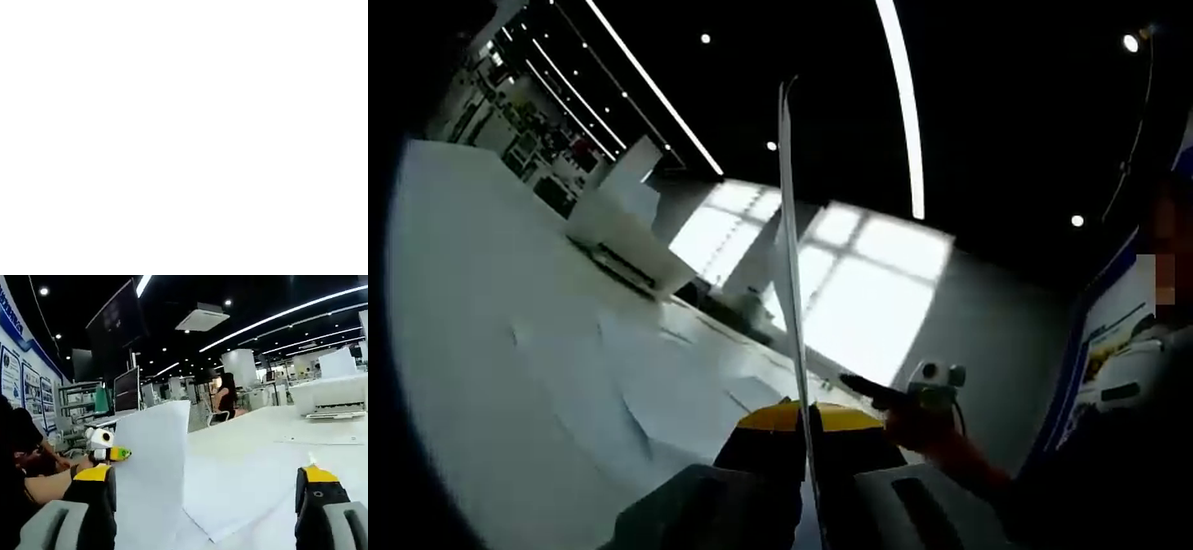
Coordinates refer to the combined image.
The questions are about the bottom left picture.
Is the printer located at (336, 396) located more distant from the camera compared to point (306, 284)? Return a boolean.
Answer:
False
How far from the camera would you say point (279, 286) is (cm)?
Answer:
221.8 cm
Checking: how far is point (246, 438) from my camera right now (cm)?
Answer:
57.1 cm
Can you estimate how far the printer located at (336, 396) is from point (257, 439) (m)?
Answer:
0.398 m
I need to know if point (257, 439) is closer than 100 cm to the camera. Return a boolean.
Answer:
True
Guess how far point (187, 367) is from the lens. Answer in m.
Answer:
5.384 m
